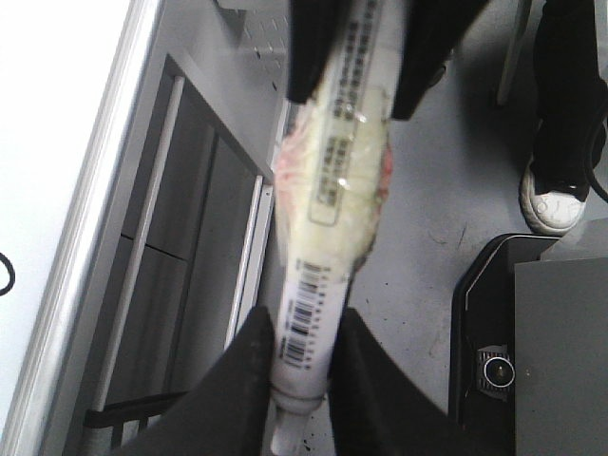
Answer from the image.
1. In this picture, how far from the camera is the surface at 51,172, in meters? No need to be exact. Return JSON.
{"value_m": 0.27}
2. I'd like the distance from the camera to the surface at 531,152. (Unit: meters) No need to be exact. Return JSON.
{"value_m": 1.03}
3. Is the surface at 319,275 set back farther from the camera than the surface at 375,299? Return JSON.
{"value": false}
4. Estimate the camera's range to the surface at 567,192. (Unit: meters) No need to be exact. Return JSON.
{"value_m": 0.94}
5. Depth to the surface at 496,301, please. (Unit: meters) No need to be exact. Return JSON.
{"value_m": 0.85}
6. Tell me the distance from the camera to the surface at 352,271. (Unit: meters) No need to be exact. Return JSON.
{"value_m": 0.10}
